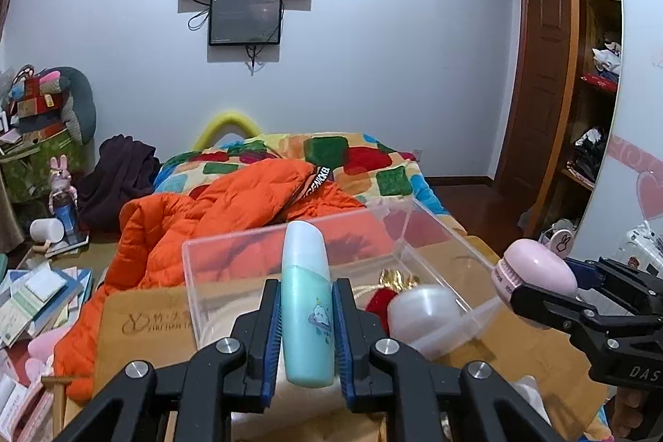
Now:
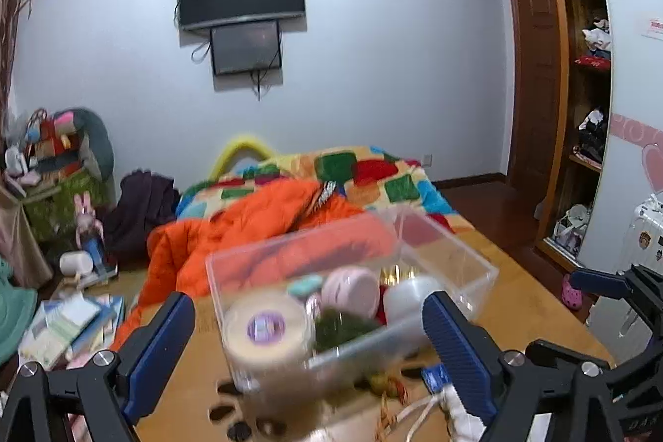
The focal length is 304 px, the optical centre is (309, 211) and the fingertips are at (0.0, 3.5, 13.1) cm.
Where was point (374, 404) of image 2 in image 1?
[372, 430]
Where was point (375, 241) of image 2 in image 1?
[373, 237]
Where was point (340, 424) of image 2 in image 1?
out of view
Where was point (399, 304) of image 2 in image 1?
[405, 316]
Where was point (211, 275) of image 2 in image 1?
[186, 262]
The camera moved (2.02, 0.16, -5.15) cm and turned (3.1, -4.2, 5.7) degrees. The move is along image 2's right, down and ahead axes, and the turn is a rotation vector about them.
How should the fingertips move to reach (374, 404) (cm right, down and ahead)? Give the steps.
In image 1: (372, 430)
Lens distortion: too large to triangulate
Depth by eye ≈ 22.4 cm
Right of the camera ≈ 5.8 cm
Down from the camera ≈ 17.0 cm
Offset = (right, down, depth) − fingertips = (5.8, 17.0, 22.4) − (0.0, 3.5, 13.1) = (5.8, 13.5, 9.3) cm
Between the fingers? no
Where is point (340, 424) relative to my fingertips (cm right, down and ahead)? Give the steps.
In image 1: out of view, so can't triangulate
Depth by eye ≈ 20.9 cm
Right of the camera ≈ 2.6 cm
Down from the camera ≈ 18.0 cm
Offset = (right, down, depth) − fingertips = (2.6, 18.0, 20.9) − (0.0, 3.5, 13.1) = (2.6, 14.5, 7.8) cm
Between the fingers? no
